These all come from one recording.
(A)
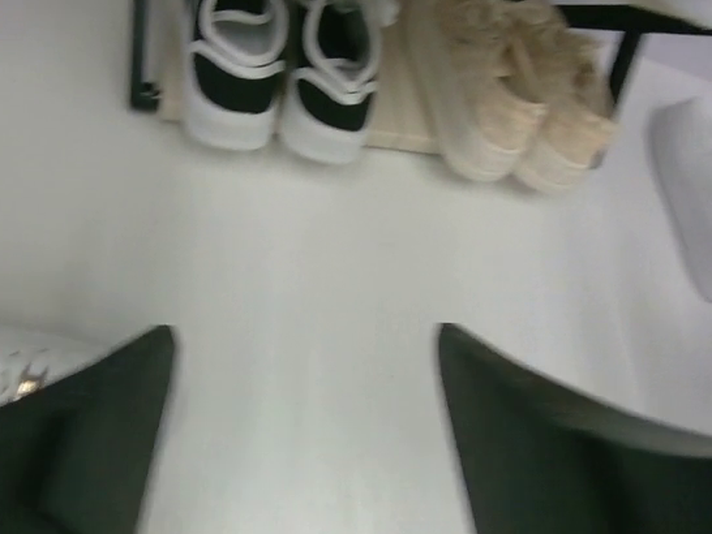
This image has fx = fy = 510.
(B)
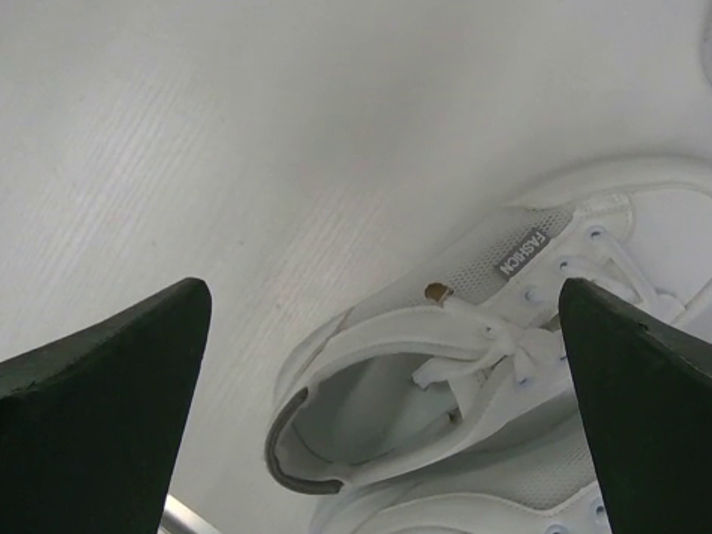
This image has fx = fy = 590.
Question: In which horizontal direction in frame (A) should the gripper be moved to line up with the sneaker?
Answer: left

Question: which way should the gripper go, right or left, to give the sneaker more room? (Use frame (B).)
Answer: left

